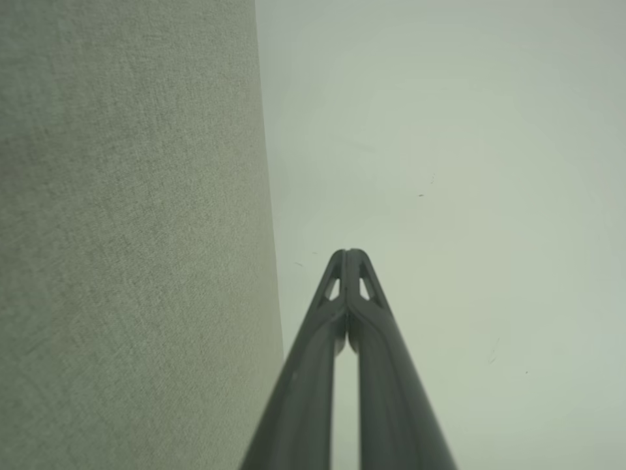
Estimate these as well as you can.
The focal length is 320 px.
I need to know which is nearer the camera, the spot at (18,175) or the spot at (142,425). The spot at (18,175)
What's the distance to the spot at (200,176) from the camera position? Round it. 19cm
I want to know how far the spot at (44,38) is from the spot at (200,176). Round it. 10cm
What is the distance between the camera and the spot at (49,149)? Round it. 11cm
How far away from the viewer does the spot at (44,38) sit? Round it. 10cm
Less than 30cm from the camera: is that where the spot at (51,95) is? Yes
